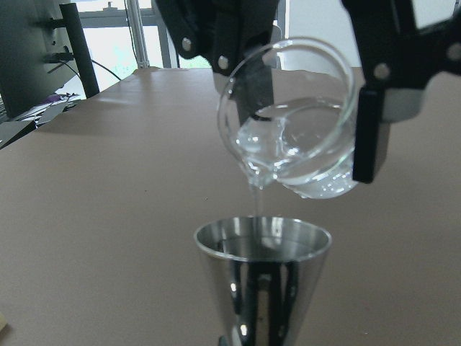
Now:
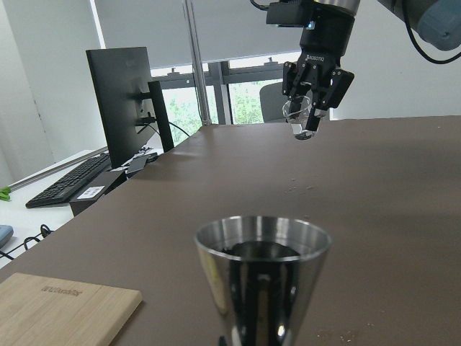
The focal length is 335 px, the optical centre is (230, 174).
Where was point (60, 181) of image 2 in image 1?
out of view
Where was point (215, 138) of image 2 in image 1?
[153, 83]
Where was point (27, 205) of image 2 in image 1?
out of view
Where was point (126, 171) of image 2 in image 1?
[36, 121]
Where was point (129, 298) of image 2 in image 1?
out of view
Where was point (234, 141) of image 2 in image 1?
[175, 87]
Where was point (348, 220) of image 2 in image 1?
hidden
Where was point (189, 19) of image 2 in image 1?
out of view
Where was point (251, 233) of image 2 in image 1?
moved
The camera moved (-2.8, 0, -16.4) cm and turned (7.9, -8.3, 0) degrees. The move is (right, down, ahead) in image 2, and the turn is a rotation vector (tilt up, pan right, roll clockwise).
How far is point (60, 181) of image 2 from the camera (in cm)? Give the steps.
In image 1: out of view, so can't triangulate
Depth by eye ≈ 123.8 cm
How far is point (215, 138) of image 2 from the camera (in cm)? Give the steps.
In image 1: (153, 83)
Lens distortion: small
With the camera's turn undone = (153, 83) rotated by (-7.9, 8.3, 0) degrees = (204, 133)
Parallax in x = 204 - 215 = -11 px
Pixels from centre = 204 - 230 = -26 px
Depth = (focal length · move right - pixels from centre · move ahead) / parallax = (335 · (-2.8) - (-26) · (-16.4)) / (-11) = (-938 - 426.4) / (-11) = -1364.4 / (-11) = 124.0 cm
